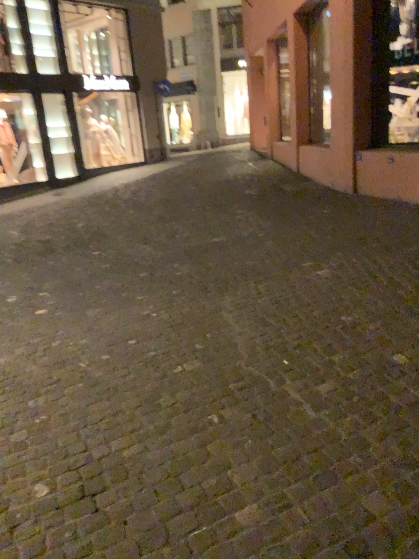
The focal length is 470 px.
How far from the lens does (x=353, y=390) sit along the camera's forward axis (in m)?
2.37

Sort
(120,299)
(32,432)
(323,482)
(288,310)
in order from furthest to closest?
(120,299) > (288,310) > (32,432) > (323,482)

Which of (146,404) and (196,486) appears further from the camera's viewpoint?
(146,404)

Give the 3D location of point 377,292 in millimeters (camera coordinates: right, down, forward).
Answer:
(1305, 149, 3596)

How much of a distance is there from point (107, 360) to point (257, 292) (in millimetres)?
1442

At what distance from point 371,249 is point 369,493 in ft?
10.9

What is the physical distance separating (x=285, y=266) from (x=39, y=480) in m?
3.07

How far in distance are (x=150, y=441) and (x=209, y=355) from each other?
88cm

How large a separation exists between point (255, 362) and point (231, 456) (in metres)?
0.86

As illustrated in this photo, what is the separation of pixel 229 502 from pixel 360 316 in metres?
1.83

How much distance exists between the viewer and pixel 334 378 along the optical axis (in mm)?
2521

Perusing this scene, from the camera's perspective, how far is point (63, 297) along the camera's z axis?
478 centimetres

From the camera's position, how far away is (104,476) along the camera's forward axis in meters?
2.05

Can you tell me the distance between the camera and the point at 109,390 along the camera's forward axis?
2.78 m

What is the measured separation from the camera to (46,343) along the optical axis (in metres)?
3.69

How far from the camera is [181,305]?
4.01 m

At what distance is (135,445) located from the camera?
7.29 ft

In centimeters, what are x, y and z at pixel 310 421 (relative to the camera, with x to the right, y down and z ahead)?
(48, 70, 219)

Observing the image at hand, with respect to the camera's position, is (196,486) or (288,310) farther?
(288,310)

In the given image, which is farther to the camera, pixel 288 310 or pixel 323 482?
pixel 288 310

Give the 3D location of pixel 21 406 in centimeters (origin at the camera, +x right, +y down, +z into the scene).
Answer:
(-112, 79, 278)

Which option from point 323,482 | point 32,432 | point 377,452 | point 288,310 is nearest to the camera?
point 323,482

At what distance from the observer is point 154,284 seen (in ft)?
15.5
